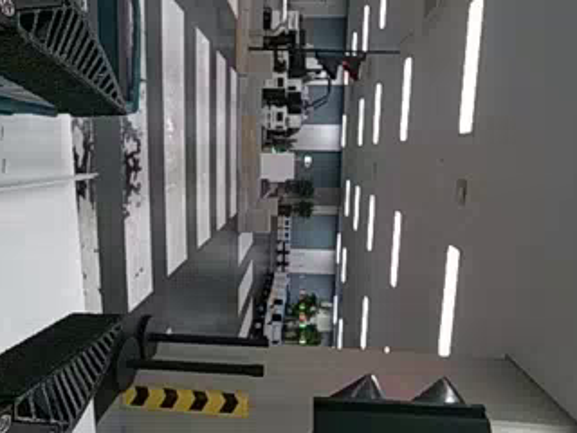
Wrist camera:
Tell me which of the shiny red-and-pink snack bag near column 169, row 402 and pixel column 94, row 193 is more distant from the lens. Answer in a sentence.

I can't spot any shiny red-and-pink snack bag.

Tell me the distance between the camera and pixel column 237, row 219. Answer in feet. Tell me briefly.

About 21.2 ft from the camera.

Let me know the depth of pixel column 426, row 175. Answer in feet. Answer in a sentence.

I'd estimate 16.9 ft.

